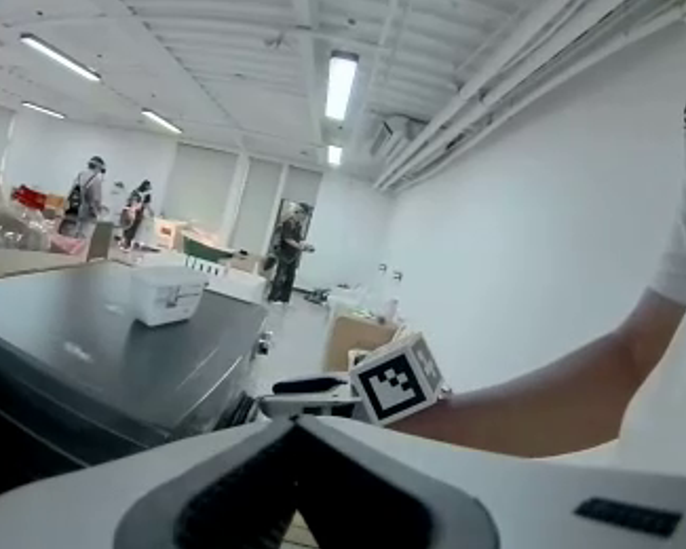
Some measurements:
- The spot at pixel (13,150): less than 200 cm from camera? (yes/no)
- no
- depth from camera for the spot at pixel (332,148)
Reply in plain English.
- Roughly 395 cm.
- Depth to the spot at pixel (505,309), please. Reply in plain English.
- 192 cm from the camera.
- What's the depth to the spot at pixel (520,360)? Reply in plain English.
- Close to 165 cm.
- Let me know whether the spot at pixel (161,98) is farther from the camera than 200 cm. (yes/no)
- yes
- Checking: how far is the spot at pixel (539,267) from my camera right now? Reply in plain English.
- Depth: 169 cm.
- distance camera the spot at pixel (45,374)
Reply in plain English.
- The spot at pixel (45,374) sits about 27 cm away.
